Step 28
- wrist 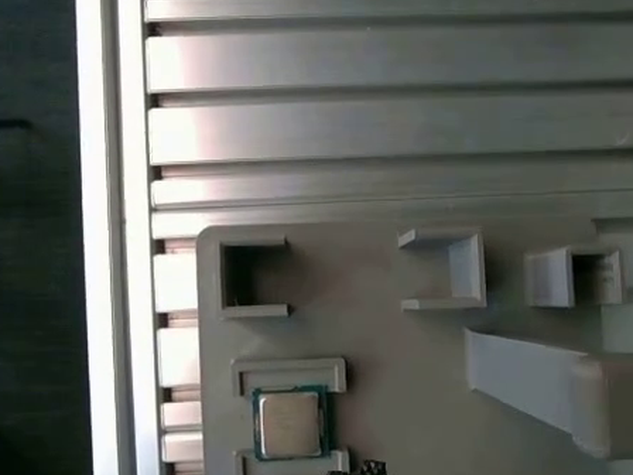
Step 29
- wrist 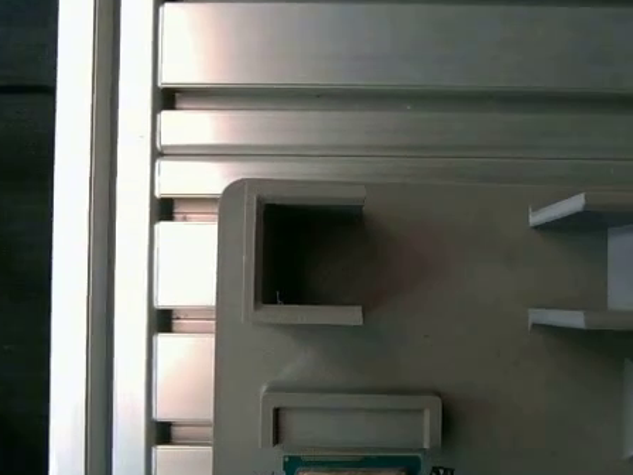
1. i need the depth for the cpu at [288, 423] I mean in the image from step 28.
28 cm
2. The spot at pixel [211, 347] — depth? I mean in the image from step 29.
20 cm
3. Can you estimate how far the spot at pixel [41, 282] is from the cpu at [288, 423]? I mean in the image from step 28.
102 cm
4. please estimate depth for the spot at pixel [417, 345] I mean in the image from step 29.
19 cm
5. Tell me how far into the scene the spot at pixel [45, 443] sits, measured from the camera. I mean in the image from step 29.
102 cm
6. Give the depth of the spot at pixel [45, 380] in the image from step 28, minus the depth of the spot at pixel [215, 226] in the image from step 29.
91 cm
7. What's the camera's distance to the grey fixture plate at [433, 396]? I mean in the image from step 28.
29 cm
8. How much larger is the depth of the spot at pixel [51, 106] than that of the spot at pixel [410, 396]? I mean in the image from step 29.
91 cm
